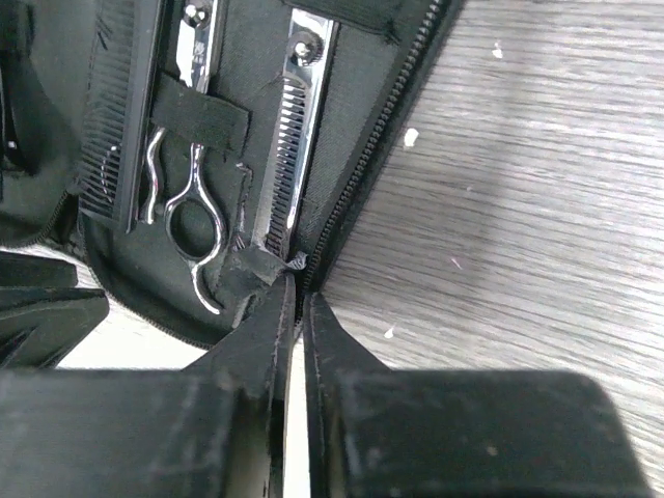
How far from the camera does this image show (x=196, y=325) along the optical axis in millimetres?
173

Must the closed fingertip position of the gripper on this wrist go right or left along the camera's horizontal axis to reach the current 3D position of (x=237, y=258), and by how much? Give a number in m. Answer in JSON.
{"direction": "left", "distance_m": 0.022}

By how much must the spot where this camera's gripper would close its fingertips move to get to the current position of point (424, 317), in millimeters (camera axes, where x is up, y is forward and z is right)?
(-4, -9, 39)

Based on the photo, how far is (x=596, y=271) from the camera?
0.12 meters

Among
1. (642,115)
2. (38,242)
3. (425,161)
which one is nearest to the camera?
(642,115)

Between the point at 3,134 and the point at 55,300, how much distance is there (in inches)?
2.59

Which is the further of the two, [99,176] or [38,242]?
[38,242]

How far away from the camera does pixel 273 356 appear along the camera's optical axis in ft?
0.29

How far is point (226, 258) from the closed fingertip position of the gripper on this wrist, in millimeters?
31

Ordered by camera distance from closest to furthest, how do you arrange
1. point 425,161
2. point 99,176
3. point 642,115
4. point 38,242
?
point 642,115 < point 425,161 < point 99,176 < point 38,242

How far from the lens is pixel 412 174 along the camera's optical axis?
0.422ft

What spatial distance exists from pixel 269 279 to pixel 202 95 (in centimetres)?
6.2

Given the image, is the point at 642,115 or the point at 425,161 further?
the point at 425,161

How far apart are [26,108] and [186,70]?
2.85 inches

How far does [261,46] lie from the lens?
0.424 ft

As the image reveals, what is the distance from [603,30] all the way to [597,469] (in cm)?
10.4

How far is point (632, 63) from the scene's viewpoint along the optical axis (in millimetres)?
102

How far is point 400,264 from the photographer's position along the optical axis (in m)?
0.14

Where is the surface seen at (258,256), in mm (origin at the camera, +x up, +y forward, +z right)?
(-3, 150, -25)

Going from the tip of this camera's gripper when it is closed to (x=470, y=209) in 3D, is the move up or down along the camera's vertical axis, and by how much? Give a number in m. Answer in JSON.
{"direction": "up", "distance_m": 0.028}

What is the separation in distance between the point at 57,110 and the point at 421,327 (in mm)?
151

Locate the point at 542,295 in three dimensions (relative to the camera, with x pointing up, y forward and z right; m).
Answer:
(-0.013, 0.124, 0.057)

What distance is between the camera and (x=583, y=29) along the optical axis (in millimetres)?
103

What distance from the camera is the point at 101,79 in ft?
0.48

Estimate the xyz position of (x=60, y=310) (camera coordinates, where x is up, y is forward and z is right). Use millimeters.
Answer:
(-22, 153, -96)

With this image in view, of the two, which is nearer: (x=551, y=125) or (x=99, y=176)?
(x=551, y=125)

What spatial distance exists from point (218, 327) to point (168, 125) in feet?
0.25
